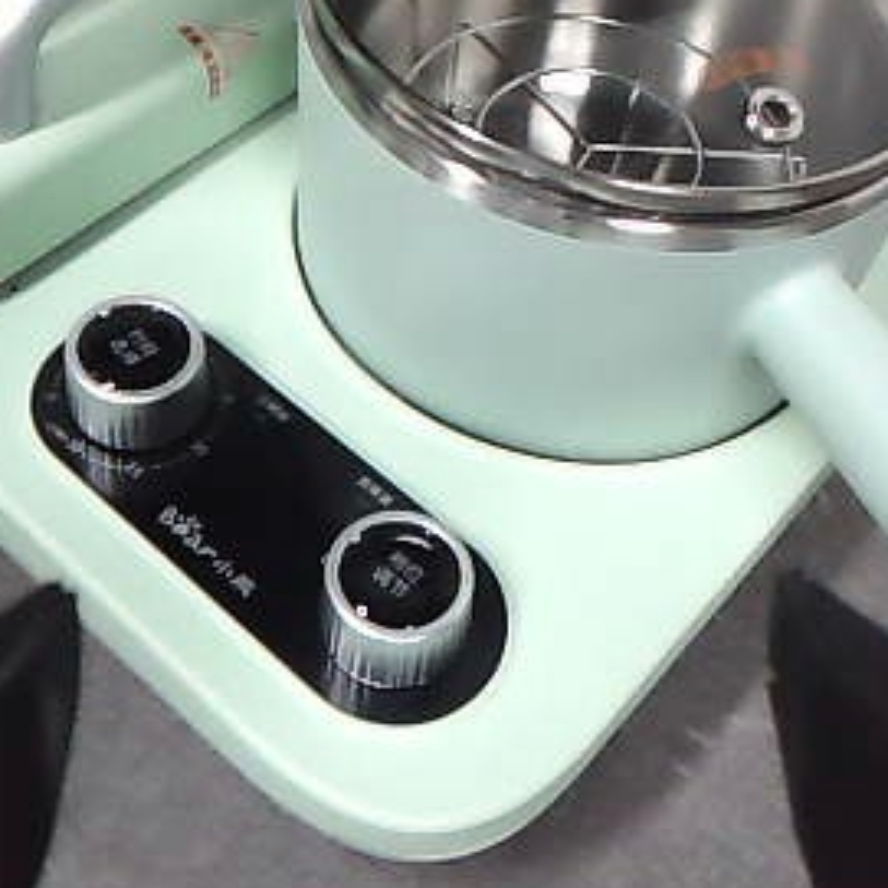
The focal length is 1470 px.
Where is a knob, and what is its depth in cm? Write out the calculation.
Location: (401, 575)
Edge pixels: (398, 512), (398, 686)
Size in the image = 686 - 512 = 174 px
Real size ~ 3.7 cm
Distance = focal length * real size / size in the image = 1470 * 3.7 / 174 = 31.3 cm
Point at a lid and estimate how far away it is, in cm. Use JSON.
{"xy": [611, 83], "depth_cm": 40.1}
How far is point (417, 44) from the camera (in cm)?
39.7
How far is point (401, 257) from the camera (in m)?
0.33
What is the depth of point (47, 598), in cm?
12.2
